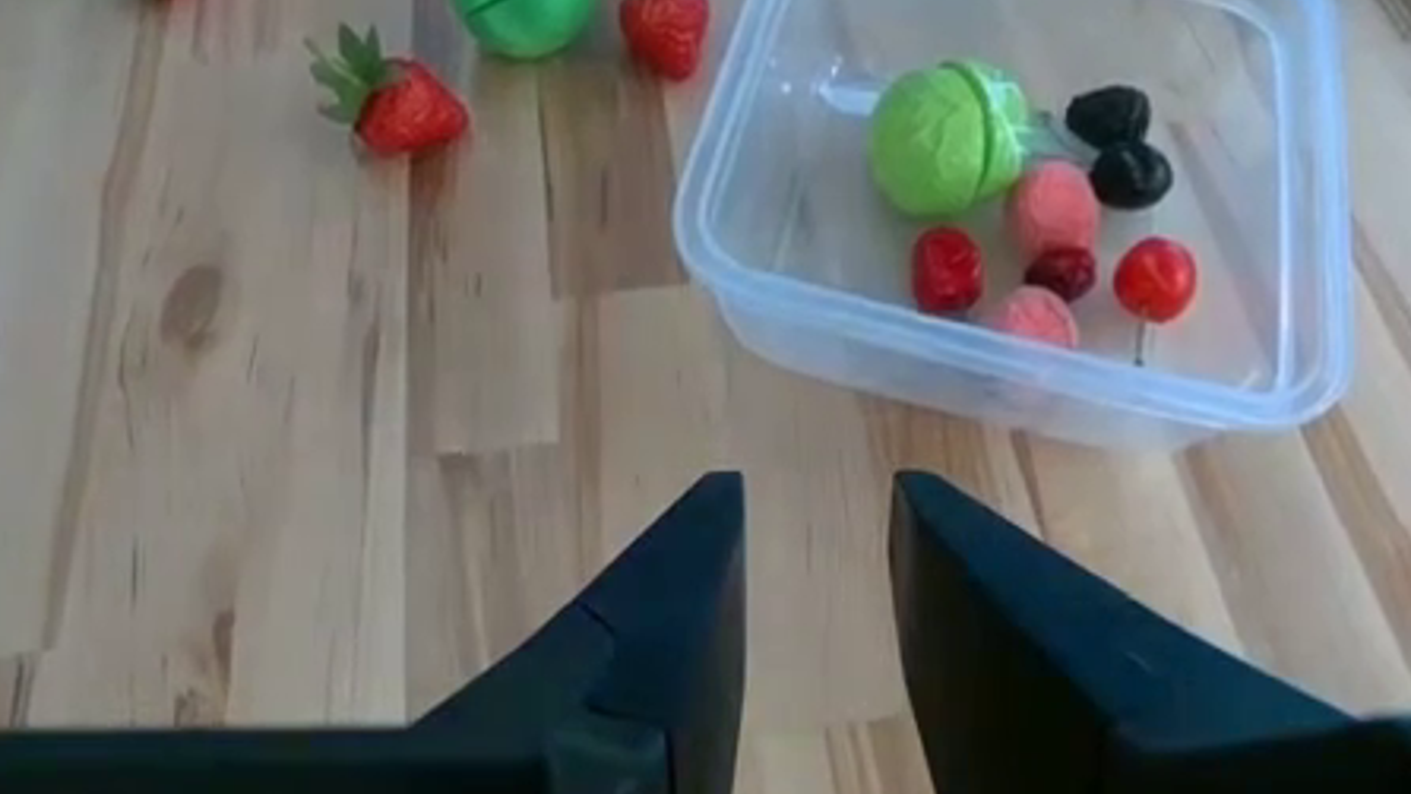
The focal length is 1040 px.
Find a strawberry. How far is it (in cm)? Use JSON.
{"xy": [409, 115], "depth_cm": 32.8}
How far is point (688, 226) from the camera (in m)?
0.262
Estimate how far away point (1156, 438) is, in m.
0.296
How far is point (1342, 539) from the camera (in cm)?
29.4
